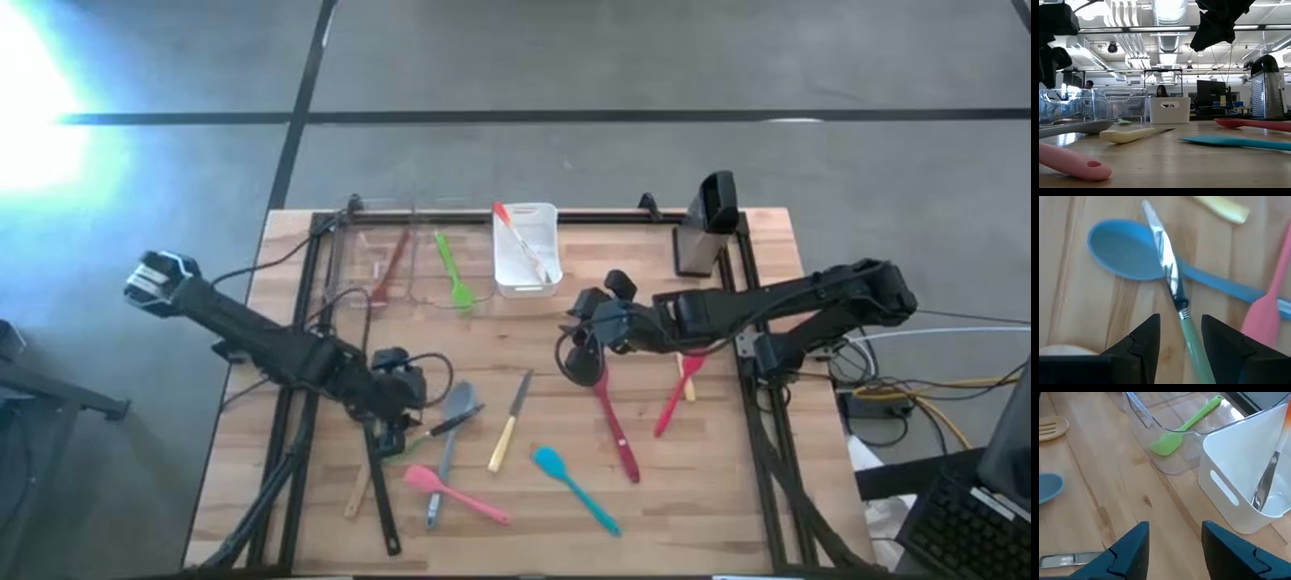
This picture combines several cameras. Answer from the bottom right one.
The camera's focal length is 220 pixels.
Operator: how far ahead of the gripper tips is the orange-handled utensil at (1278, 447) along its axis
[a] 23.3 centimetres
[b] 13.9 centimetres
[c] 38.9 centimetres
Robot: a
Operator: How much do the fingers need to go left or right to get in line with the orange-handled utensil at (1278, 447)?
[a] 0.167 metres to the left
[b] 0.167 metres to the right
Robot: b
